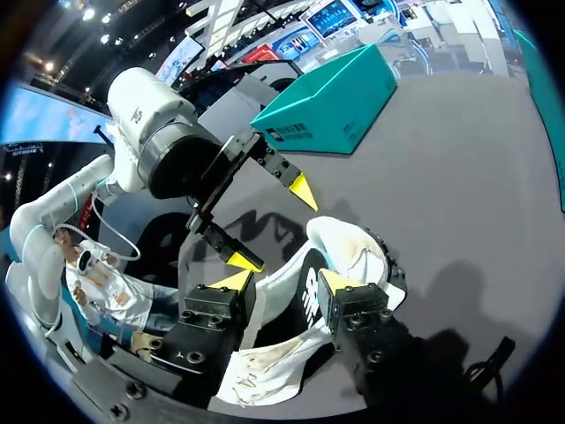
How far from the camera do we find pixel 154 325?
29.79 inches

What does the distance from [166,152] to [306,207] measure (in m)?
0.270

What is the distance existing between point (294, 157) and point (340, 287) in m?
0.468

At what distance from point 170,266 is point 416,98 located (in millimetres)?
3058

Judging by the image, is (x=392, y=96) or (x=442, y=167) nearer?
(x=442, y=167)

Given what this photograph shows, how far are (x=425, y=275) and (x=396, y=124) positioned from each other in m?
0.292

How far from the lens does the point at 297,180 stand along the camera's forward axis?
176mm

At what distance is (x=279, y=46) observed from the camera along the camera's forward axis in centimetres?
535.1

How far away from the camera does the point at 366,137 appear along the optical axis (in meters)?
0.349

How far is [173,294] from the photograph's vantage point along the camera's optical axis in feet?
3.330

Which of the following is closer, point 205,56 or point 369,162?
point 369,162

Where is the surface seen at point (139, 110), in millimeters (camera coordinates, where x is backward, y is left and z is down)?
(-153, 177, -112)

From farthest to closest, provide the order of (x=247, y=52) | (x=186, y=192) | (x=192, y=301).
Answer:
1. (x=247, y=52)
2. (x=186, y=192)
3. (x=192, y=301)

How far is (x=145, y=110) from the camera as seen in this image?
0.153 m

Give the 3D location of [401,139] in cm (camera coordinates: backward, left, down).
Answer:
(-27.7, -20.5, -11.6)

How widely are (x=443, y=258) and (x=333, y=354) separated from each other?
0.516 ft

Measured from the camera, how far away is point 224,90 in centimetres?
214.0

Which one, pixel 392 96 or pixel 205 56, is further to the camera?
pixel 205 56

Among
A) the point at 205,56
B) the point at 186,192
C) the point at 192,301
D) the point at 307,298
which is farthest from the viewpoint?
the point at 205,56

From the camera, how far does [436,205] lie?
0.571 feet

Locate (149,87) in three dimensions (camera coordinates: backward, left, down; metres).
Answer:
(-0.162, 0.181, -0.153)

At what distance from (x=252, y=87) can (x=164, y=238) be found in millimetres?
2389

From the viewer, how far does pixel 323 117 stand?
0.309 m
